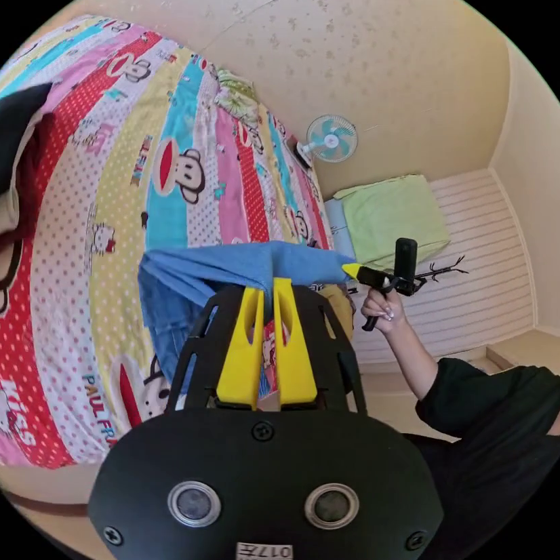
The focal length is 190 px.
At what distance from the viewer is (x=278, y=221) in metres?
0.79

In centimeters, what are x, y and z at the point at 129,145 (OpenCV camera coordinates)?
(-35.2, -32.1, 29.3)

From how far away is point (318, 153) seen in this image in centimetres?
120.8

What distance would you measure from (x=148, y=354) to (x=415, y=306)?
2591 millimetres

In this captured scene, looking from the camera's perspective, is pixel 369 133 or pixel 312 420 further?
pixel 369 133

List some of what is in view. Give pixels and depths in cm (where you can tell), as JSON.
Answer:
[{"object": "fan", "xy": [331, 138], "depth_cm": 109.1}, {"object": "light blue jeans", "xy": [241, 266]}, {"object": "striped cartoon bedsheet", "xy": [167, 175], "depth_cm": 38.5}, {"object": "green cloth", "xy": [394, 219], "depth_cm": 186.8}]

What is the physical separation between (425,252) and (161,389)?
2425 mm

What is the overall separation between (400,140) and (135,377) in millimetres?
2362

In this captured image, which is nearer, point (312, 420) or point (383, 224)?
point (312, 420)

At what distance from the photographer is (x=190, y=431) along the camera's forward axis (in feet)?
0.14

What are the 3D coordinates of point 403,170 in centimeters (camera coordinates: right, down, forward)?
(147.6, -129.3, 177.1)

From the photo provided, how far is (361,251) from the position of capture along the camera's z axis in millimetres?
2015

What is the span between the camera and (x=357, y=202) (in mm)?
2024

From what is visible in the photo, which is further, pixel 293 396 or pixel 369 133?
pixel 369 133

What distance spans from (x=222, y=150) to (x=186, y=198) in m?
0.32

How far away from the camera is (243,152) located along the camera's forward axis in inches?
27.47

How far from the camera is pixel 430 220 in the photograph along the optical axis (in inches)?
67.85

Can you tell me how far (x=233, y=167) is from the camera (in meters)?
0.62
